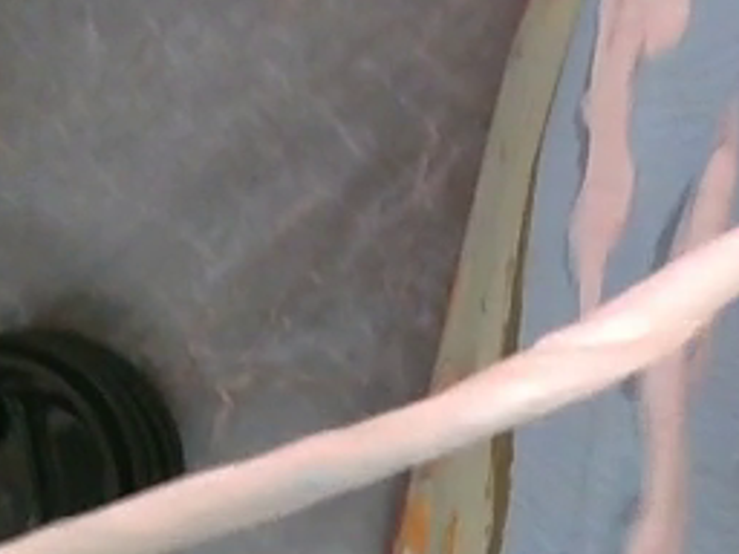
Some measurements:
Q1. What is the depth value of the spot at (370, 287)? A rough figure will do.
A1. 36 cm.

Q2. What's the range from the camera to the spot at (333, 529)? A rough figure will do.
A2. 37 cm.

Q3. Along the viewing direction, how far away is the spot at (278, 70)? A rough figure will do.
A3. 36 cm.

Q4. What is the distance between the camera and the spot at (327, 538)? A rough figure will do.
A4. 37 cm.

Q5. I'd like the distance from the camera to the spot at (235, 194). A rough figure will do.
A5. 36 cm.

